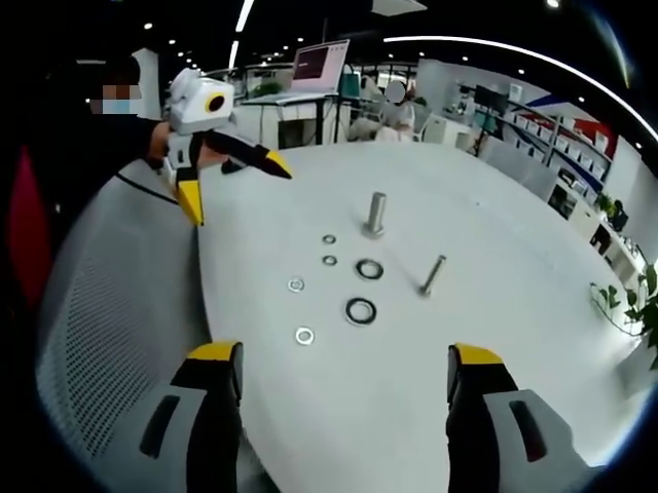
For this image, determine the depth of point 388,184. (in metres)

It's 0.466 metres away.

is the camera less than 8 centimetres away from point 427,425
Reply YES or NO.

NO

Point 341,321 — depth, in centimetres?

Looks like 21.4 centimetres.

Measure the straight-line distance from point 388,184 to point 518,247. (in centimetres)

About 32.5 centimetres apart.

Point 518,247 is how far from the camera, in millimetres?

Approximately 338 millimetres.

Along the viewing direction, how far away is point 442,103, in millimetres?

3119 millimetres from the camera.

